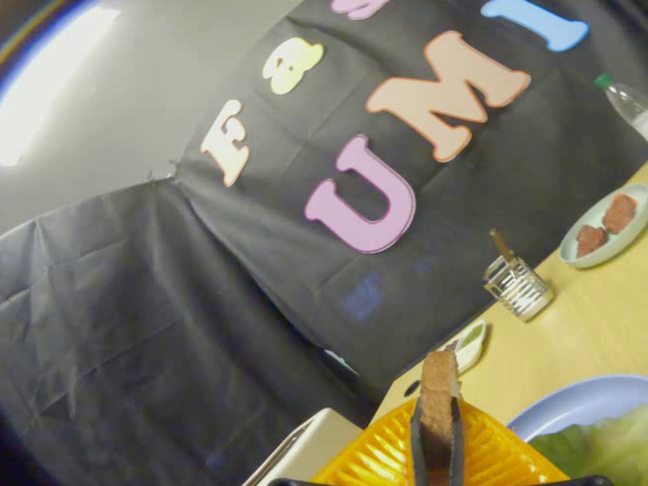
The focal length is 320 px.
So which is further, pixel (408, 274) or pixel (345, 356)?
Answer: pixel (345, 356)
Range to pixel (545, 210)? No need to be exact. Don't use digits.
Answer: six hundred forty-eight millimetres
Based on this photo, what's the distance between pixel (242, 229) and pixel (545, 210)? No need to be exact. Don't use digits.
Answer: one thousand six millimetres
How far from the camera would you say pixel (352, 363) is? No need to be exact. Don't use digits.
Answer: one thousand two millimetres
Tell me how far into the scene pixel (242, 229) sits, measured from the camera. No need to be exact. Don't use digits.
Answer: one thousand two hundred one millimetres
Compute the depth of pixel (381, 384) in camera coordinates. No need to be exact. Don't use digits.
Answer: nine hundred sixty-five millimetres
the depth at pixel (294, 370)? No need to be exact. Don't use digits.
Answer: nine hundred twenty-five millimetres
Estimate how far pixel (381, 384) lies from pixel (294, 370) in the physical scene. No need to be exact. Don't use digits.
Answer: two hundred ninety-six millimetres
